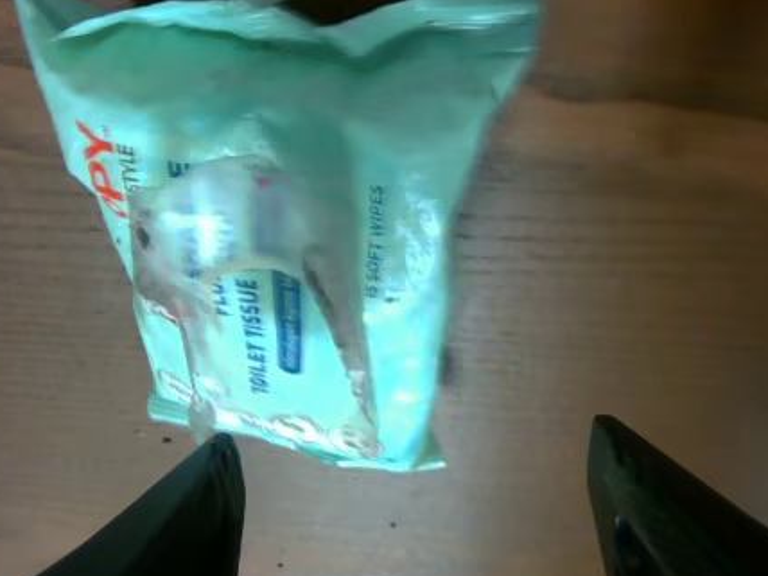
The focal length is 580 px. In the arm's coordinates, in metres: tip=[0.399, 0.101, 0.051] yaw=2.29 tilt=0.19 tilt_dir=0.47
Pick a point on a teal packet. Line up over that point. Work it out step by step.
Teal packet: at (271, 137)
Going straight down, the gripper lands at: (405, 379)
Gap right in the image ≈ -0.020 m
Gap up in the image ≈ 0.048 m
Image right, in the arm's axes = (cos(yaw), sin(yaw)) = (cos(2.29), sin(2.29)) = (-0.659, 0.752)
Image up, in the arm's axes = (-sin(yaw), cos(yaw)) = (-0.752, -0.659)
Move = gap right × image right + gap up × image up = -0.020 × (-0.659, 0.752) + 0.048 × (-0.752, -0.659) = (-0.023, -0.047) m
Goal = tip + move = (0.399, 0.101) + (-0.023, -0.047) = (0.376, 0.054) m
Distance to move = √((-0.023)² + (-0.047)²) = 0.052 m
Lined up before moving (within 0.02 m)? 0.052 ≥ 0.02, so no
